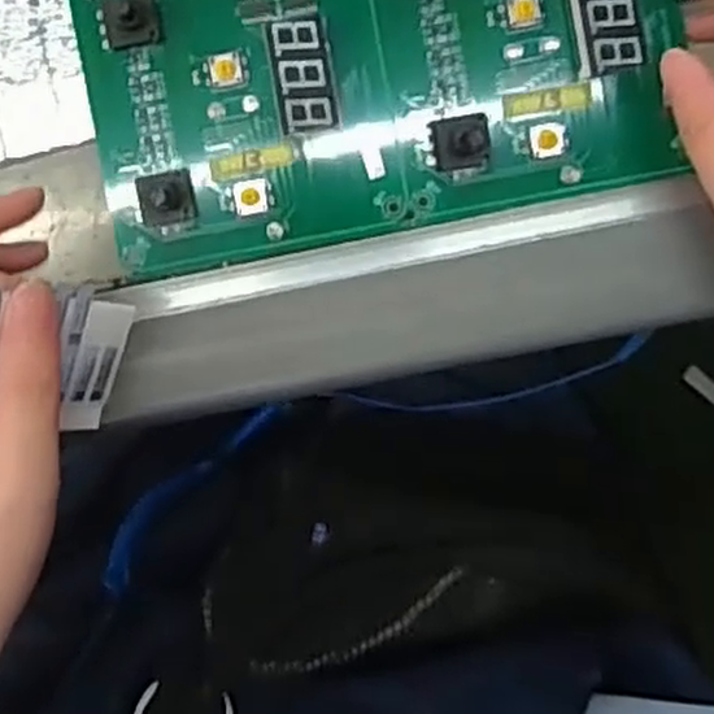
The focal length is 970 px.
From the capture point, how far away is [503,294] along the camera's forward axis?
33.3cm

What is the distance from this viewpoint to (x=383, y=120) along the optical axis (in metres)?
0.326

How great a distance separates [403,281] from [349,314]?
21mm

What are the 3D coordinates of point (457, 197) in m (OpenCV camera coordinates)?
(0.033, -0.055, 0.334)

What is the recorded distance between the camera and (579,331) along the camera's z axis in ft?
1.091

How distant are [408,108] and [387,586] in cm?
21.8

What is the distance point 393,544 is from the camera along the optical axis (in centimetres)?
45.1

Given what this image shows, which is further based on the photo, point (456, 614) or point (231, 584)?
point (231, 584)

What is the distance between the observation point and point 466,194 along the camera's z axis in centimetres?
33.3

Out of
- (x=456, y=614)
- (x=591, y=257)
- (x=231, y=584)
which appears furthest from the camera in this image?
(x=231, y=584)

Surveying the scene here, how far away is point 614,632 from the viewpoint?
390 mm

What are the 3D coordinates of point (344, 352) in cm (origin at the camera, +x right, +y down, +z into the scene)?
(-0.5, -0.2, 33.2)

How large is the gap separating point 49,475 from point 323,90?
0.149 m

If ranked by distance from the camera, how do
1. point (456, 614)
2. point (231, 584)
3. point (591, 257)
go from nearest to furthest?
point (591, 257)
point (456, 614)
point (231, 584)

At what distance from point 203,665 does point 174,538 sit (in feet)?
0.184

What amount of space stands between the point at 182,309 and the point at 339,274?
0.177 ft

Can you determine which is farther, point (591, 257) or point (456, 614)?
point (456, 614)

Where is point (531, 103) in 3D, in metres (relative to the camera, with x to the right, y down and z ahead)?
(0.058, -0.086, 0.329)

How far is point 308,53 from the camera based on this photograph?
1.018 ft

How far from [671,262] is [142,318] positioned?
0.173 m

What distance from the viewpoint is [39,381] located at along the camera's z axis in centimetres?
25.5

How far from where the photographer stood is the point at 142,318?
1.038 ft
